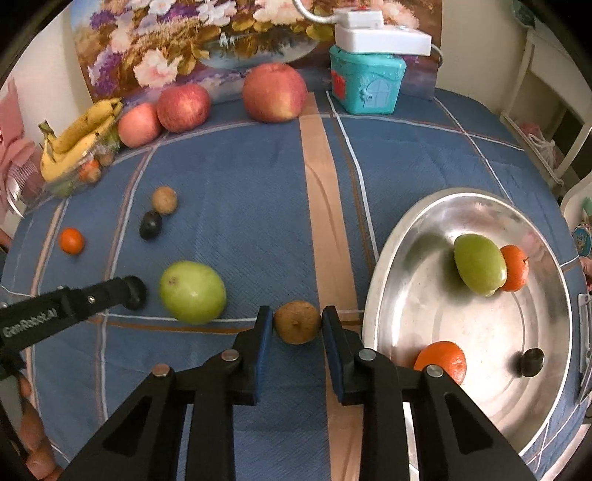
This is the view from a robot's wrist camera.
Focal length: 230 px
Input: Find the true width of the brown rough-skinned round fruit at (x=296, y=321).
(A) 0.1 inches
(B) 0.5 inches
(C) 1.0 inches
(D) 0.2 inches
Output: C
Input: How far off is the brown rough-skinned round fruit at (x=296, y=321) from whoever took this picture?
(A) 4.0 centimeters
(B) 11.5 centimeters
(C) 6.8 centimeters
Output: B
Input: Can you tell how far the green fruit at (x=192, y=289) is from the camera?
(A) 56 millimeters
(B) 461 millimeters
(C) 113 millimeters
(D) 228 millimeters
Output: C
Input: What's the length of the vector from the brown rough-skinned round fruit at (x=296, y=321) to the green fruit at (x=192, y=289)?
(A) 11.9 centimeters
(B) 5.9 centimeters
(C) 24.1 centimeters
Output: B
